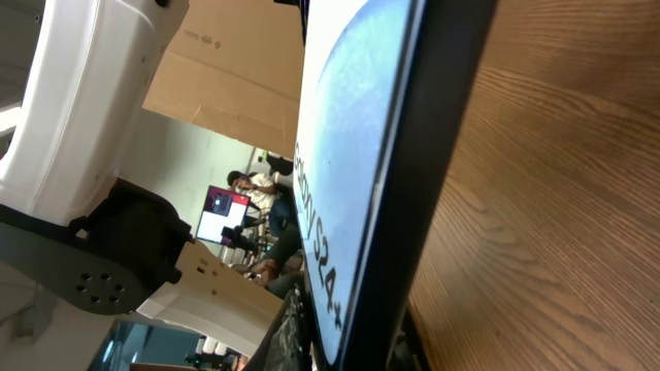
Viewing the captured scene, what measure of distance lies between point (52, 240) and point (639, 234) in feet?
1.44

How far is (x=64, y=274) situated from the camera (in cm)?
24.7

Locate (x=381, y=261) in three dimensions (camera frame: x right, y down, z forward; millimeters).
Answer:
(8, 12, 50)

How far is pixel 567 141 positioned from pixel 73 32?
42.4 centimetres

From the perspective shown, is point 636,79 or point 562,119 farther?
point 562,119

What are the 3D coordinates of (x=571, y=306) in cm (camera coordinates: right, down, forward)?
(21.4, 10.8, 29.0)

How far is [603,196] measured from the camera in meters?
0.29

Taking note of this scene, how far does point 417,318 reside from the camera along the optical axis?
0.49 m

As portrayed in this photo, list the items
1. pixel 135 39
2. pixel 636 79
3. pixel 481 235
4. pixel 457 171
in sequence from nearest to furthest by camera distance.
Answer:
pixel 135 39
pixel 636 79
pixel 481 235
pixel 457 171

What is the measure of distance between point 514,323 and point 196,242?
12.91 inches

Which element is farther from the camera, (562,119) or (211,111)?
(211,111)

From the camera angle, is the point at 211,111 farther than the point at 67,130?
Yes

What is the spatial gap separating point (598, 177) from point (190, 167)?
4.04 metres

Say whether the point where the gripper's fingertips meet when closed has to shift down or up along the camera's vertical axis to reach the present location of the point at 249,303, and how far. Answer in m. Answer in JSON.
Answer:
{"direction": "down", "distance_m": 0.081}

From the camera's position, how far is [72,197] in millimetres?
230

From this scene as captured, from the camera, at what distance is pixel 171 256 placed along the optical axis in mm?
295

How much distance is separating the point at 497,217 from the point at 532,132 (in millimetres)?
109

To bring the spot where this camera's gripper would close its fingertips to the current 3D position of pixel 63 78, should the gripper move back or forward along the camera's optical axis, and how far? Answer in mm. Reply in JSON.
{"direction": "forward", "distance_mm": 101}

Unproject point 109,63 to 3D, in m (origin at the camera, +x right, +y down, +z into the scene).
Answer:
(-0.128, -0.071, 0.195)

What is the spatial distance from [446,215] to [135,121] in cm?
42.0

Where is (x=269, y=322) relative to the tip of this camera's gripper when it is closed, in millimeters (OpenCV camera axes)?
(-57, 102, 235)

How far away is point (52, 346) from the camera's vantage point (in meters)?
3.73

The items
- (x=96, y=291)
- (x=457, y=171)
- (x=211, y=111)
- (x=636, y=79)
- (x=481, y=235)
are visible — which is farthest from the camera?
(x=211, y=111)

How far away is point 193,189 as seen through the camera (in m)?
3.92

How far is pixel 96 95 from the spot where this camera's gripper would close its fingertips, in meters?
0.20

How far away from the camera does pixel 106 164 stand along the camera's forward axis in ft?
0.77

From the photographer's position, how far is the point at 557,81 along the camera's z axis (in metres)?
0.38
